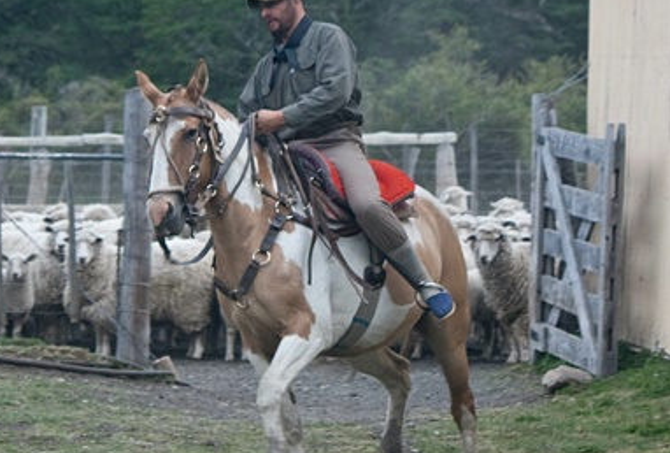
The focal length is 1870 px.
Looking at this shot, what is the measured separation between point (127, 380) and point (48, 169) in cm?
1353

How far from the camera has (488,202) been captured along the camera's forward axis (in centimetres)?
2876

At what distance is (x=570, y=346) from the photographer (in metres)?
15.5

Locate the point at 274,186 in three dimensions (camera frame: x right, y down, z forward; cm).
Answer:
(-31, -20, 969)

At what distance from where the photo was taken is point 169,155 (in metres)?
9.22

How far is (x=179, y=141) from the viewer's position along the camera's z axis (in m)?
9.27

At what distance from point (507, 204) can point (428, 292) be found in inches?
525

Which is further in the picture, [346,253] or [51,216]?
[51,216]

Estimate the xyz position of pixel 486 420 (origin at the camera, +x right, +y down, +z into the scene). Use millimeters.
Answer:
(1092, 1396, 13631)

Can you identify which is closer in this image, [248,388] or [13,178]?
[248,388]

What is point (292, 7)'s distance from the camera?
383 inches

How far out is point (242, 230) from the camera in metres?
9.54

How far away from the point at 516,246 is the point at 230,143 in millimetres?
8953

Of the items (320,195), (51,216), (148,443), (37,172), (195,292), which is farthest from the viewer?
(37,172)

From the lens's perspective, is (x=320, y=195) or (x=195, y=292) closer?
(x=320, y=195)

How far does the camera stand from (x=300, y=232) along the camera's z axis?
380 inches

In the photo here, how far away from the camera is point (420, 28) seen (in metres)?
41.7

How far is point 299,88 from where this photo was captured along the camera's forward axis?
9.76m

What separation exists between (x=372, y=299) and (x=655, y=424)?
11.6 ft

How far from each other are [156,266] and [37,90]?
2464 cm

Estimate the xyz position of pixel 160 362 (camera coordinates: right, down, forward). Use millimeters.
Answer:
(-1463, 1139, 15691)

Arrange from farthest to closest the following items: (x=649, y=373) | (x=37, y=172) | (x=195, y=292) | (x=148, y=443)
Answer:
1. (x=37, y=172)
2. (x=195, y=292)
3. (x=649, y=373)
4. (x=148, y=443)

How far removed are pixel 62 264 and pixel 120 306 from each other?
13.4 ft
